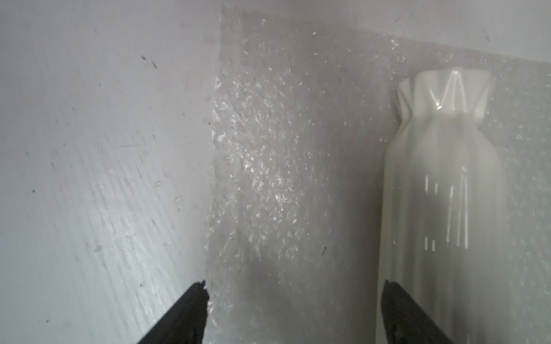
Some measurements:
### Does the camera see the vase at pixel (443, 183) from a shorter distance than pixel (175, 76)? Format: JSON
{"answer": true}

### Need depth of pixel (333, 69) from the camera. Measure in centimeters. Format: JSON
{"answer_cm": 16}

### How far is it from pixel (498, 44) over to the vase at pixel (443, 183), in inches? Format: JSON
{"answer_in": 6}

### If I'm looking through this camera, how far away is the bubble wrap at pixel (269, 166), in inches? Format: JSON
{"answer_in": 6}

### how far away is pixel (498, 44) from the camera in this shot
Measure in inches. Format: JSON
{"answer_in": 7}

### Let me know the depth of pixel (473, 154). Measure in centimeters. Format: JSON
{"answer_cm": 12}

